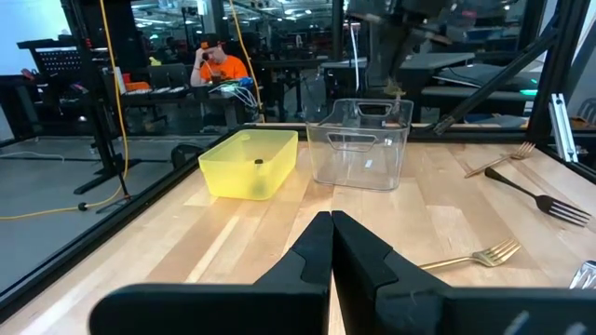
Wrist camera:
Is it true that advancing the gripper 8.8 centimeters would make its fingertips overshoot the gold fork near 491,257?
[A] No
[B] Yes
A
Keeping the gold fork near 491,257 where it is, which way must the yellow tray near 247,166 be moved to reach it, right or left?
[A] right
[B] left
A
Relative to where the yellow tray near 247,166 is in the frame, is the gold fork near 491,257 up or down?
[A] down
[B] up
A
